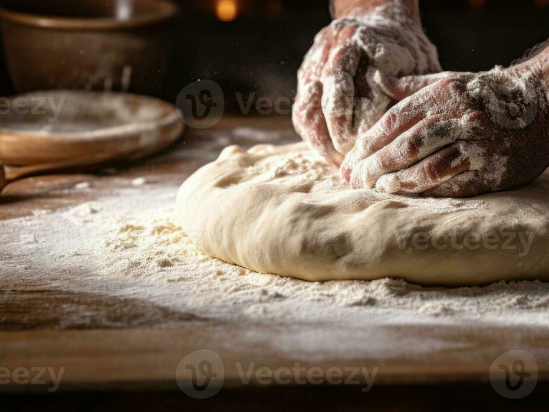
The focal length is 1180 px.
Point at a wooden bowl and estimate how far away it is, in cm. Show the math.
Position in the image: (85, 41)
Edge pixels: (2, 36), (165, 42)
Size in pixels = √((165 - 2)² + (42 - 36)²) = 163 px
True size ≈ 17.8 cm
Depth = focal length × true size / size in pixels = 1180 × 17.8 / 163 = 128.9 cm
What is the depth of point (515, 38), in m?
1.50
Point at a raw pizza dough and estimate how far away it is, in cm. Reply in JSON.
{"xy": [394, 230], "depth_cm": 86.8}
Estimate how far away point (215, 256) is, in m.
0.92
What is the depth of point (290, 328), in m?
0.81
